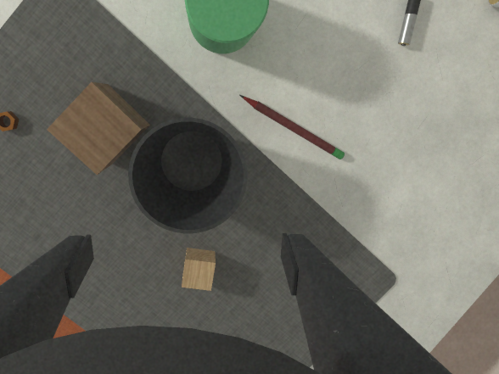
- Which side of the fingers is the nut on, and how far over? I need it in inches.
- Looks like 7.1 inches to the left.
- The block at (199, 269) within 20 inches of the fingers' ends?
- Yes.
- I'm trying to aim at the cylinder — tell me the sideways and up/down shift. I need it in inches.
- Slide 0.8 inches to the right and 3.4 inches up.
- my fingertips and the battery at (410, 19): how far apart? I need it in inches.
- Around 12.4 inches, I'd say.
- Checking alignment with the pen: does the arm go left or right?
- It's right for the pen.
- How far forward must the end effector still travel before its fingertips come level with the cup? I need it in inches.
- Around 8.5 inches to go.
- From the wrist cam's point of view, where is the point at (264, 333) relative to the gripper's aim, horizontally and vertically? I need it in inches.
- The move is 2.3 inches to the right and 9.0 inches down.
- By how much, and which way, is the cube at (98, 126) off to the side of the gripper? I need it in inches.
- Approximately 3.2 inches to the left.
